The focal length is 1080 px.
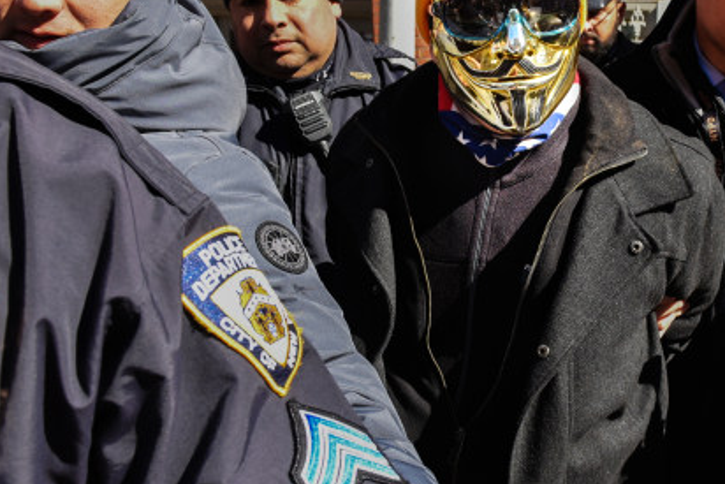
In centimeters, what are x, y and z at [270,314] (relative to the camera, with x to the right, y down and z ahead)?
(-10, 8, 118)

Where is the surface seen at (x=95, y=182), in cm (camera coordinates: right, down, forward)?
(-25, -6, 105)

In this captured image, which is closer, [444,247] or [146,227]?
[146,227]

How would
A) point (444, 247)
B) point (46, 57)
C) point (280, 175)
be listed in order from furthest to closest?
point (280, 175) → point (444, 247) → point (46, 57)

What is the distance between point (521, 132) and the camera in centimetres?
219

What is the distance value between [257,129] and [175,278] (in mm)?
2193

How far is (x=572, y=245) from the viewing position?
2058 millimetres

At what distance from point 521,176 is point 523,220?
102 millimetres

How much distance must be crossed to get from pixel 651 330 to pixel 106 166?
1.36 metres

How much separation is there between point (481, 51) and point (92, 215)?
1343 millimetres

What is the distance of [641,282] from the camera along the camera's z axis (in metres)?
2.06

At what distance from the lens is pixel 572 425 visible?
6.66 ft

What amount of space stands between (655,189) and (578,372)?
15.5 inches

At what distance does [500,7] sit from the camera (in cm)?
223

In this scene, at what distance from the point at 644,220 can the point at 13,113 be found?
4.45ft

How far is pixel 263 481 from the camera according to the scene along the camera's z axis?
3.53 ft

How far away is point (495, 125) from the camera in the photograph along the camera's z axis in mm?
2193

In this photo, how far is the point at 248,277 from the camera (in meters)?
1.17

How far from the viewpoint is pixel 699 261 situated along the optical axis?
7.12 feet

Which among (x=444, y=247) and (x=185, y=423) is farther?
(x=444, y=247)

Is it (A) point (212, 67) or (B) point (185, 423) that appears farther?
(A) point (212, 67)

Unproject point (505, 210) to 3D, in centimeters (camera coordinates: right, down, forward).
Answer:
(29, -6, 217)

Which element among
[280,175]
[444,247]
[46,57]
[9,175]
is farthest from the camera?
[280,175]
